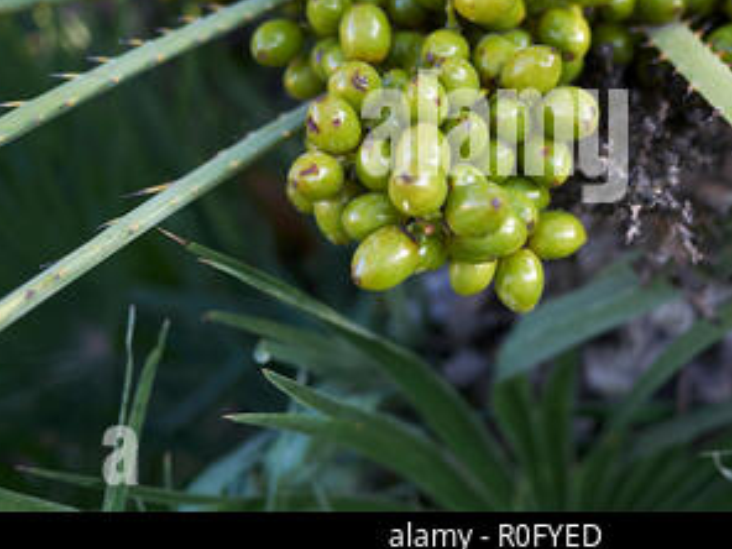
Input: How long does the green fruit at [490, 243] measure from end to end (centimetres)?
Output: 1.7
